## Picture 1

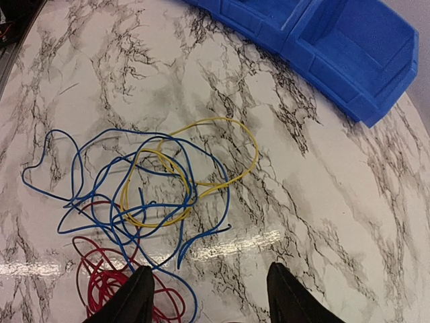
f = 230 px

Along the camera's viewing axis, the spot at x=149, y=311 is 82 millimetres out.
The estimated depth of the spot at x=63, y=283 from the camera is 162 millimetres.
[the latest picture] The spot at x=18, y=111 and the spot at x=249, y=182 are 298 millimetres apart.
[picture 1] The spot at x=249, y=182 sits 223 millimetres from the camera.
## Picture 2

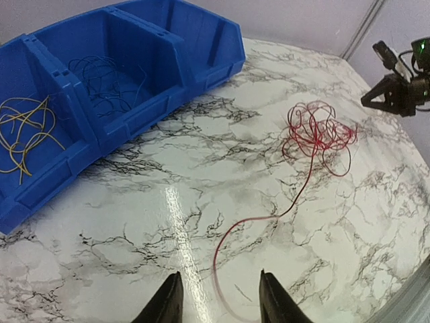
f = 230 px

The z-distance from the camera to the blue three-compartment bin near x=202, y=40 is 411 millimetres.
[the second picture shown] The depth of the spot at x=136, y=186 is 267 millimetres.
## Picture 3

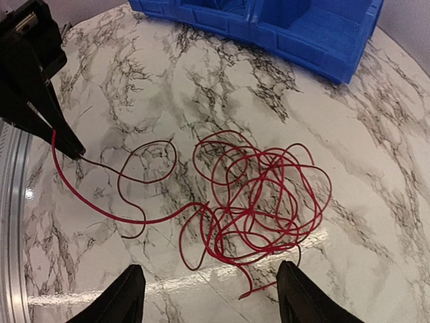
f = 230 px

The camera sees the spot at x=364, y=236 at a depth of 188 millimetres.
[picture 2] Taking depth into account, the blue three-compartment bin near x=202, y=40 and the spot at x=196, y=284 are 425 millimetres apart.
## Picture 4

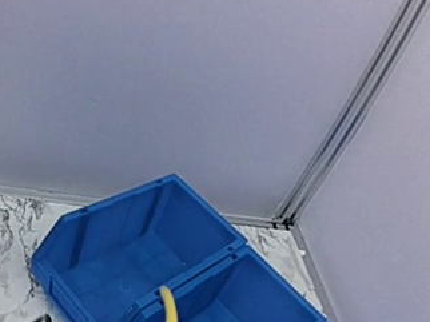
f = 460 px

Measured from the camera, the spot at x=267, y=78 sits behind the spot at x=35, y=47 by 129 millimetres.
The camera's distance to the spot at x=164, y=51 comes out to 665 millimetres.
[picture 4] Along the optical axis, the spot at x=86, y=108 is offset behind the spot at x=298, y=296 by 111 millimetres.
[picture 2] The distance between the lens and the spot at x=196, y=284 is 221 millimetres.
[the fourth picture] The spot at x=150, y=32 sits 641 millimetres from the camera.
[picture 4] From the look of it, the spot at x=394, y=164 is 704 millimetres from the camera.
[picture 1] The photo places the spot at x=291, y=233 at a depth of 207 millimetres.
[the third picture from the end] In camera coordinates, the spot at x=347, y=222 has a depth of 311 millimetres.
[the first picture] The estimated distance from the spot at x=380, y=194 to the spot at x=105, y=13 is 496 millimetres.
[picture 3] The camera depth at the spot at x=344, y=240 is 191 millimetres.
